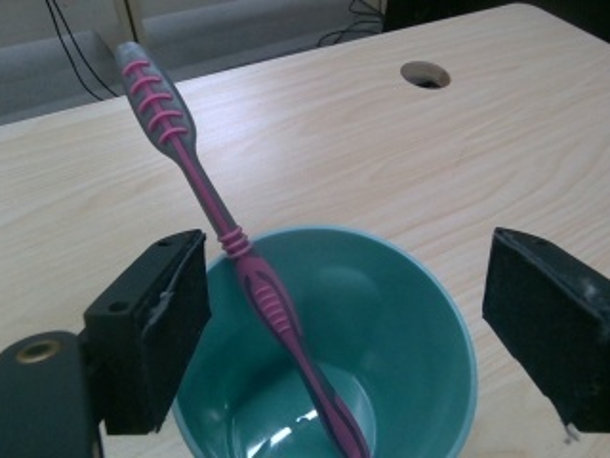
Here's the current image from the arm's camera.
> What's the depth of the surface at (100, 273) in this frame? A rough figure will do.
Approx. 0.24m
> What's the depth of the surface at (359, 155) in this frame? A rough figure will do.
Approx. 0.32m
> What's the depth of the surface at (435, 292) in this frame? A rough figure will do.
Approx. 0.13m
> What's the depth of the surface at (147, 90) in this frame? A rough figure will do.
Approx. 0.11m
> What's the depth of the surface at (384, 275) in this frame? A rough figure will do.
Approx. 0.15m
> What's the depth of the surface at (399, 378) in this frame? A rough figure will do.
Approx. 0.17m
